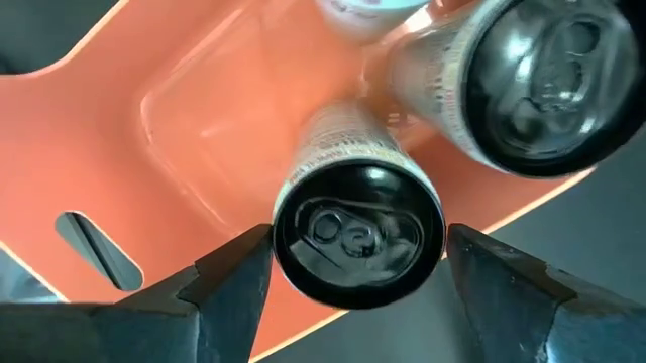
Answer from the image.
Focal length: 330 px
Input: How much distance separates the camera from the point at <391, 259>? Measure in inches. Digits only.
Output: 4.0
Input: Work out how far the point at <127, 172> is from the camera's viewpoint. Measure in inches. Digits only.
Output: 9.2
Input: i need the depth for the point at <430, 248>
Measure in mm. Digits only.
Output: 100
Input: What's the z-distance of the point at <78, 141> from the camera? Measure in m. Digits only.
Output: 0.204
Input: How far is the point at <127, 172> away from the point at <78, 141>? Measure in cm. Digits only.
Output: 3.8
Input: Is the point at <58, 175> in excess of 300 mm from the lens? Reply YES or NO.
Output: NO
